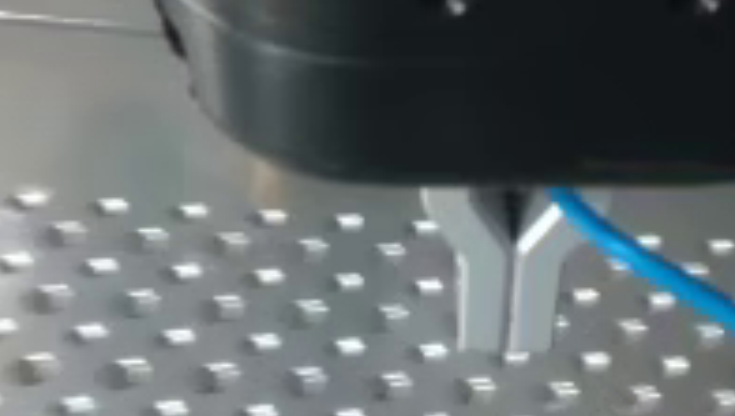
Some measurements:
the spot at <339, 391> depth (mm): 262
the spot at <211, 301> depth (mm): 276
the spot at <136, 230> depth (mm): 289
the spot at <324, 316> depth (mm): 275
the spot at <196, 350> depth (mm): 266
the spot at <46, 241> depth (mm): 284
